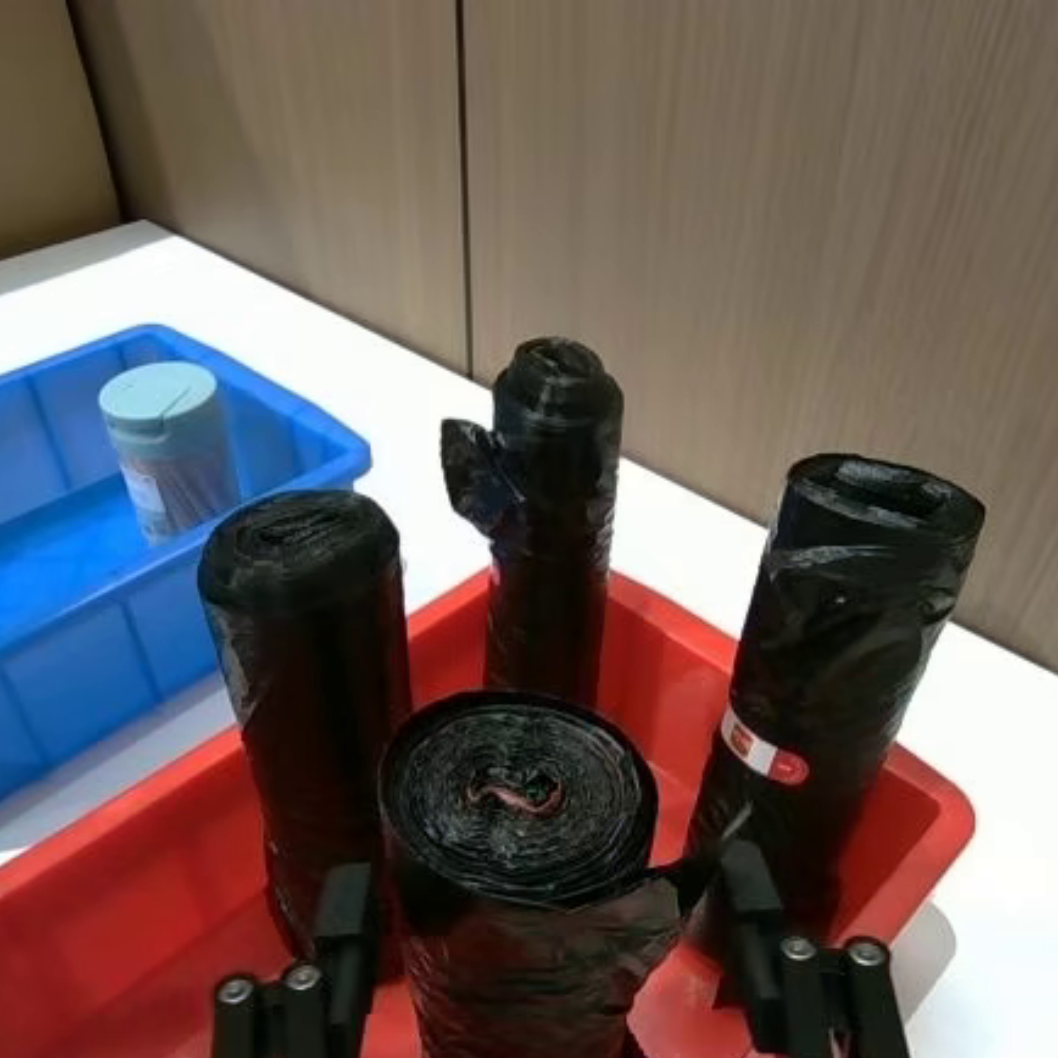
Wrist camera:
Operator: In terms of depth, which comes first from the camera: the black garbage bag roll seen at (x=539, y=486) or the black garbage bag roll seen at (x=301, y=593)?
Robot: Should be the black garbage bag roll seen at (x=301, y=593).
